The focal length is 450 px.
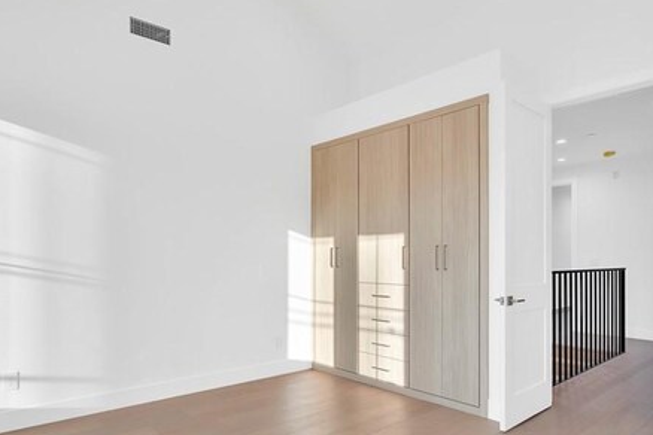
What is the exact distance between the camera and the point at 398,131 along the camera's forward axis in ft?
12.8

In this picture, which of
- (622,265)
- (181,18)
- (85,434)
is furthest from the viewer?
(622,265)

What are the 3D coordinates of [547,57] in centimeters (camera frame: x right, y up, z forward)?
(177, 127, 374)

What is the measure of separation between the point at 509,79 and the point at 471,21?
54.2 inches

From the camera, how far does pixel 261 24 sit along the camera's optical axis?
4.59 metres

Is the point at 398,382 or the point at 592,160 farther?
the point at 592,160

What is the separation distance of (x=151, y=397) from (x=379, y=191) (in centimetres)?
259

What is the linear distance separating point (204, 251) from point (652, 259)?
661 cm

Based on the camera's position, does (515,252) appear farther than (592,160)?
No

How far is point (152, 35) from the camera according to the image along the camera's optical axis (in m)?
3.81

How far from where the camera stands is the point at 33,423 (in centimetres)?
293

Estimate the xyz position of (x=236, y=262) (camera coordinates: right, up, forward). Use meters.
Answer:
(-0.84, -0.43, 4.13)

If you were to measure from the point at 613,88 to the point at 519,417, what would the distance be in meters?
2.44

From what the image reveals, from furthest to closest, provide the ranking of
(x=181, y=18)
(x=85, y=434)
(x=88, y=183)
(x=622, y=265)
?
(x=622, y=265) > (x=181, y=18) > (x=88, y=183) > (x=85, y=434)

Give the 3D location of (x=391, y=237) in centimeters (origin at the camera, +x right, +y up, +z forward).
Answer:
(56, -19, 391)

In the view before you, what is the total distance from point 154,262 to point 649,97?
5.27 meters

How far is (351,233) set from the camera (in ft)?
14.1

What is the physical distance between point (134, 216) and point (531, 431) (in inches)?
130

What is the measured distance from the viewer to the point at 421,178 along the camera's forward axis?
12.2 feet

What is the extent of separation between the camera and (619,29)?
3.35 meters

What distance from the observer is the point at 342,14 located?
498 cm

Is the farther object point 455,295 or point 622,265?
point 622,265

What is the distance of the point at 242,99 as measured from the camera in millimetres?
4338
